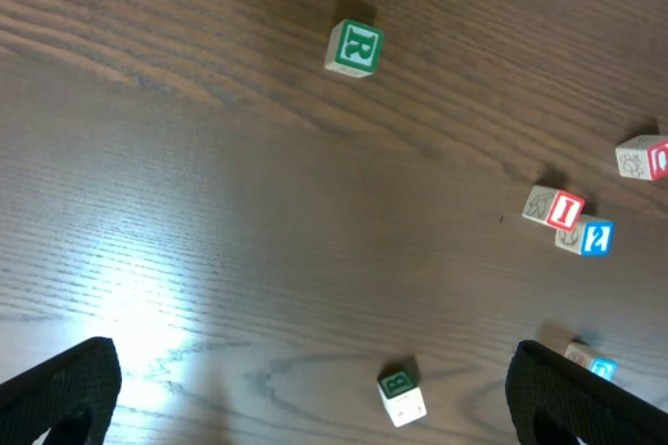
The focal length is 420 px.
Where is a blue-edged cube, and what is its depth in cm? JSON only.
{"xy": [586, 240], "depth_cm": 35.6}
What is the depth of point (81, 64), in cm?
27.9
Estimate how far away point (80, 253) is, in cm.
30.5
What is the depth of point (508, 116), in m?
0.35
